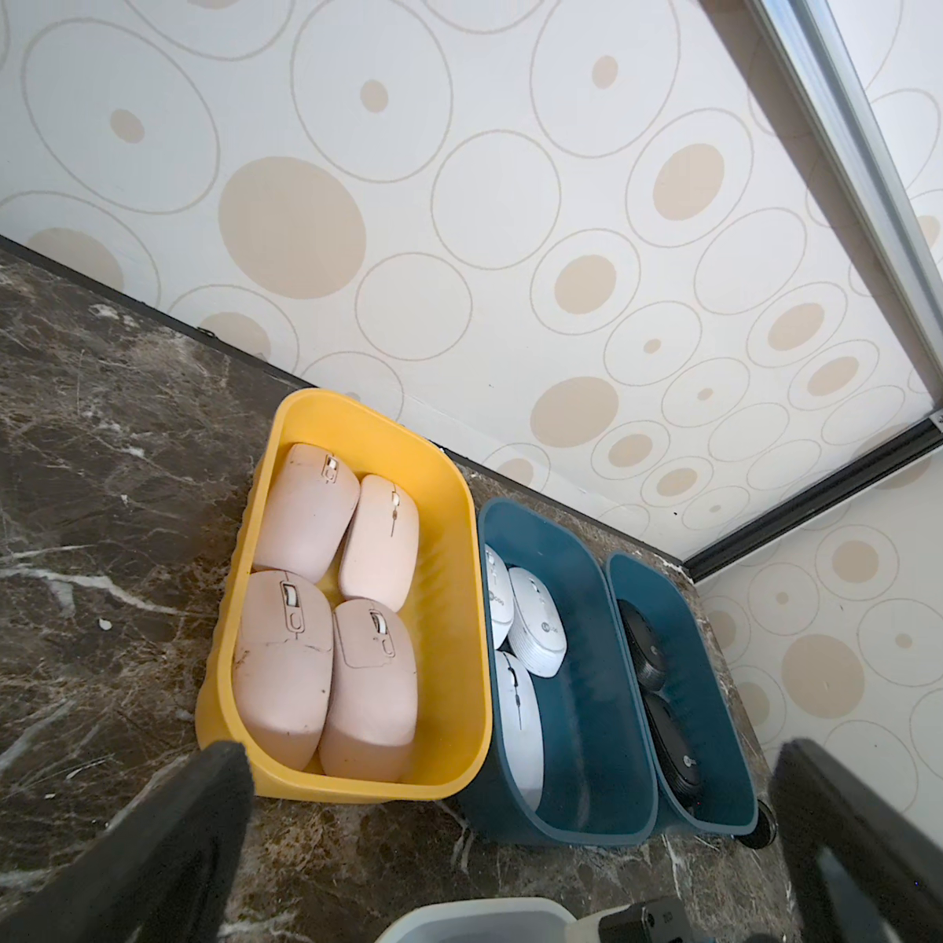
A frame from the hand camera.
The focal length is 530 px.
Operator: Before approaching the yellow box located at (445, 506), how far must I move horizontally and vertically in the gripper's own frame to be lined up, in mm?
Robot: left: 52 mm and down: 135 mm
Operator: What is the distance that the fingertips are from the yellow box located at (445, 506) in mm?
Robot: approx. 349 mm
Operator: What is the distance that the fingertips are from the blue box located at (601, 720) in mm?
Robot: approx. 394 mm
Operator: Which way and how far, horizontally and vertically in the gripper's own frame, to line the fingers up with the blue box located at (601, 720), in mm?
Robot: right: 81 mm and down: 294 mm
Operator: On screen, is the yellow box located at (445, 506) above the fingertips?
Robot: yes
